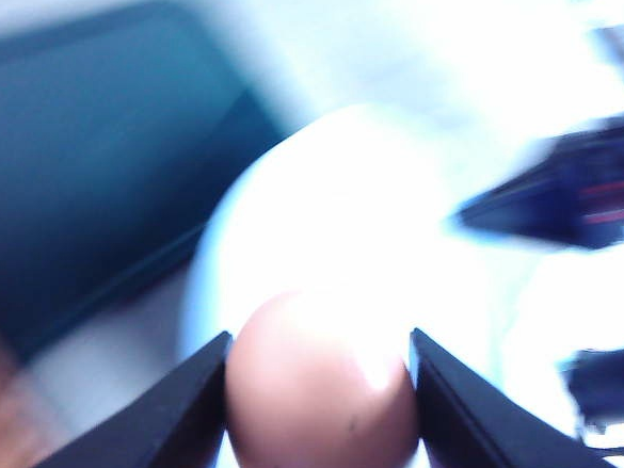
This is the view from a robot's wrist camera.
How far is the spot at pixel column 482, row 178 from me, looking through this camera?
48 centimeters
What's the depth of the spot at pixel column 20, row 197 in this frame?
26 centimeters
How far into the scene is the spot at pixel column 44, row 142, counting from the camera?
27 centimeters
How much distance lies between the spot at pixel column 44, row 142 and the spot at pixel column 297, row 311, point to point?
24 centimeters
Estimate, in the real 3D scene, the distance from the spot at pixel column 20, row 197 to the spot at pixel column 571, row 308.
47 centimeters
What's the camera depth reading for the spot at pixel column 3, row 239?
25 centimeters
